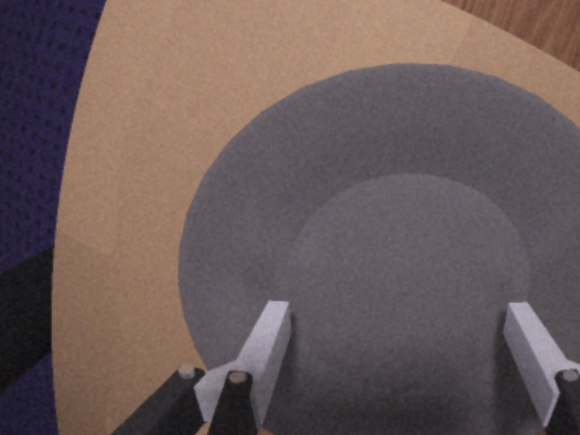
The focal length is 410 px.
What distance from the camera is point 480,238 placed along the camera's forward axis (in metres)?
0.139

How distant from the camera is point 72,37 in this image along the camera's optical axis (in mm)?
914

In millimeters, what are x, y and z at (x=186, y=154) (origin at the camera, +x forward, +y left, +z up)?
(161, 42, 24)

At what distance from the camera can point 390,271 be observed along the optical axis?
15.1cm

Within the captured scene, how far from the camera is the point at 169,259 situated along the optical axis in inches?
7.04

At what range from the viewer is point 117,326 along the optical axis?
0.661ft

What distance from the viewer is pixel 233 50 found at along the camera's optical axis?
0.473 ft

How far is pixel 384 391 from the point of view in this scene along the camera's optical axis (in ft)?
0.552

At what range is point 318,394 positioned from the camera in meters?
0.170

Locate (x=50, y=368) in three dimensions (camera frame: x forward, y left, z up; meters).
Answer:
(1.342, 0.924, -0.584)
